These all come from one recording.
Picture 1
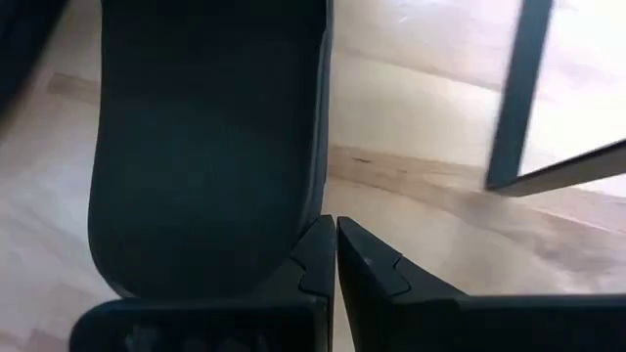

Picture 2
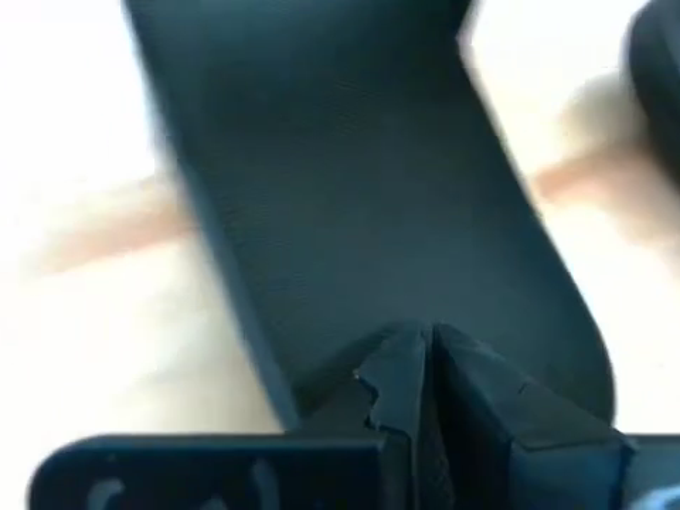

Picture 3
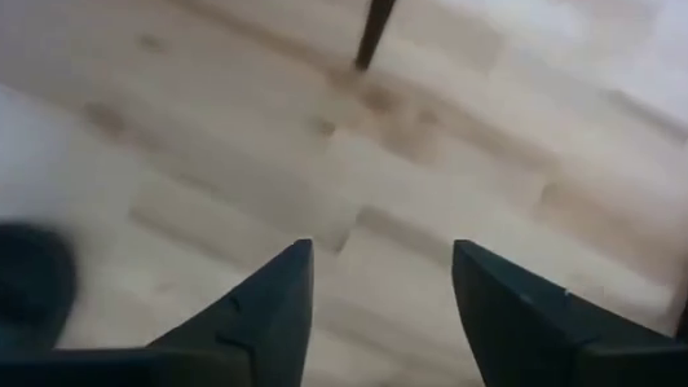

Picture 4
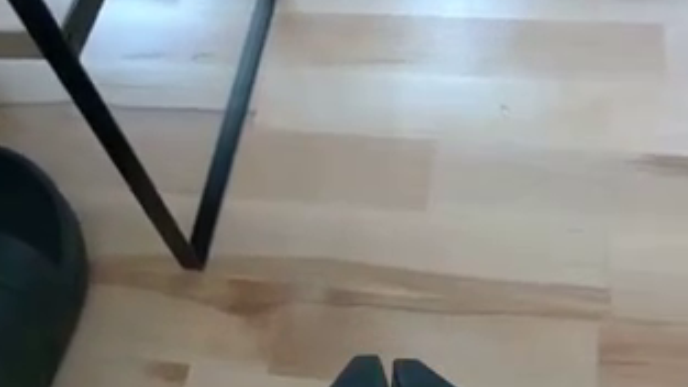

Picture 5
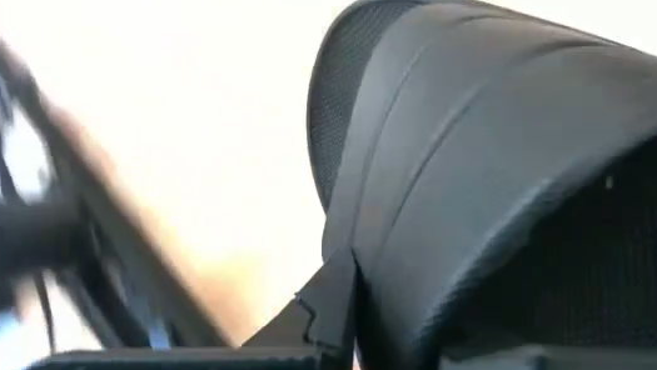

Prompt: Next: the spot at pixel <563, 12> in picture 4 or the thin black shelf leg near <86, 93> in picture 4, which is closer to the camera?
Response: the thin black shelf leg near <86, 93> in picture 4

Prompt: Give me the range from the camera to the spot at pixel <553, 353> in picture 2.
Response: 5 in

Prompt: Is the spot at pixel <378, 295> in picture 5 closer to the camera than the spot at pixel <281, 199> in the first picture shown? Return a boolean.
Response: true

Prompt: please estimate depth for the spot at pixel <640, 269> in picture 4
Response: 12 in

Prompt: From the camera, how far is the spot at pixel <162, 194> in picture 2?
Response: 5 in

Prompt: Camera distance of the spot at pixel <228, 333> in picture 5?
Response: 10 in

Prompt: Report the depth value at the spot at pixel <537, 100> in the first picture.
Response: 5 in

